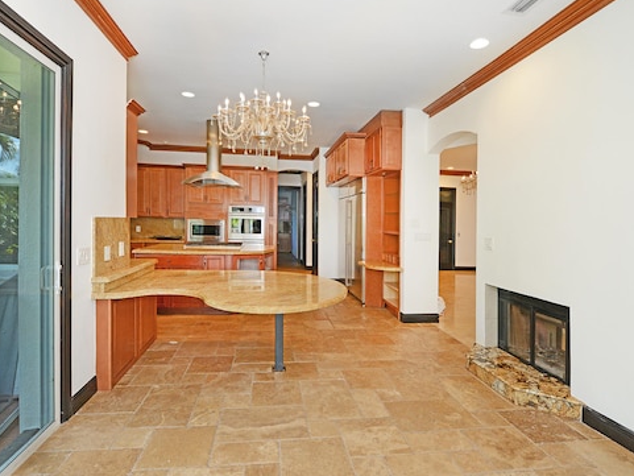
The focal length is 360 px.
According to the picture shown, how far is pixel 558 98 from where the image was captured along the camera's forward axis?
108 inches

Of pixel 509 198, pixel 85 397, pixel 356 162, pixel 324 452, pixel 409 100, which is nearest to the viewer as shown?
pixel 324 452

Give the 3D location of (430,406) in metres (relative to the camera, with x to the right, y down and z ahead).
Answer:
(0.80, 1.19, 2.54)

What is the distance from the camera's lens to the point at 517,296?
330 cm

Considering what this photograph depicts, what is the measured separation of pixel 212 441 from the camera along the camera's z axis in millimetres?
2082

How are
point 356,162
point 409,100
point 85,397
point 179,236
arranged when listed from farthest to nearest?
1. point 179,236
2. point 356,162
3. point 409,100
4. point 85,397

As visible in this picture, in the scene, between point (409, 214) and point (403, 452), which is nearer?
point (403, 452)

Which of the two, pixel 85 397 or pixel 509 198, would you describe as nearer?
pixel 85 397

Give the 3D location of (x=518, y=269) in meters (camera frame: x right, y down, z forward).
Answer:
(1.71, 0.27, 3.11)

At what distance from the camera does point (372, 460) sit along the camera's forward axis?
6.28ft

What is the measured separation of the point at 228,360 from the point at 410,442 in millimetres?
1885

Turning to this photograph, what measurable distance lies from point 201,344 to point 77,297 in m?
1.65

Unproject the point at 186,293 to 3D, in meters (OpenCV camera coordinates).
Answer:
(-1.02, 0.44, 2.82)

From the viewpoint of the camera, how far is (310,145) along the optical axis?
24.6 feet

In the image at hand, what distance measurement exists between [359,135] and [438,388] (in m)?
4.00

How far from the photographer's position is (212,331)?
14.2 ft

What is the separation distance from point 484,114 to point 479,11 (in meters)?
1.20

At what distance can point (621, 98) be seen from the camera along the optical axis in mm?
2246

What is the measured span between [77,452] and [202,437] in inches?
25.9

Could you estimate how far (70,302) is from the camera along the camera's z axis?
232 centimetres

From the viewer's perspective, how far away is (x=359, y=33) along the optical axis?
2.99 m

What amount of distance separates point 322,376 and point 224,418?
3.15 feet
